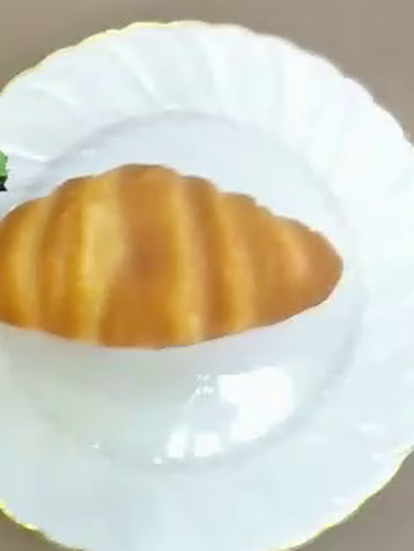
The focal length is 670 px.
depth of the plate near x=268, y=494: 25 centimetres.
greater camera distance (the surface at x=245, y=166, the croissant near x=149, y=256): The surface at x=245, y=166.
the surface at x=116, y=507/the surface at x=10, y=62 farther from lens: The surface at x=10, y=62.
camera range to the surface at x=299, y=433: 25 centimetres.
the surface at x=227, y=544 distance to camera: 24 centimetres.
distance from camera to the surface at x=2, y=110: 27 centimetres.
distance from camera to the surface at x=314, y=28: 29 centimetres.
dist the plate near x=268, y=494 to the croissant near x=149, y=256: 10 centimetres.
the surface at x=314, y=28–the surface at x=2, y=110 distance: 14 centimetres.
